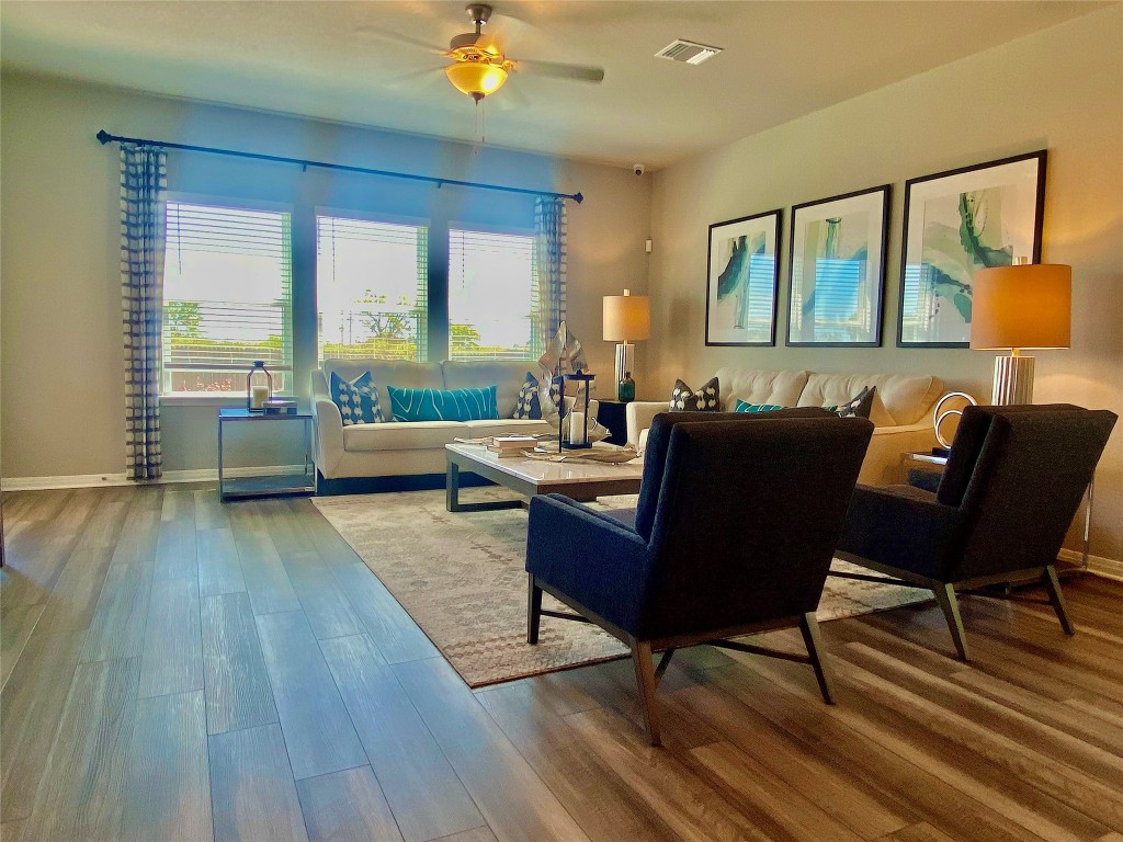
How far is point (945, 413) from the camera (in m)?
3.921
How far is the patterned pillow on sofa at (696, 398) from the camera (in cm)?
533.2
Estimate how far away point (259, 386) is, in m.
5.207
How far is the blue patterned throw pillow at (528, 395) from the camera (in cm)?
592.2
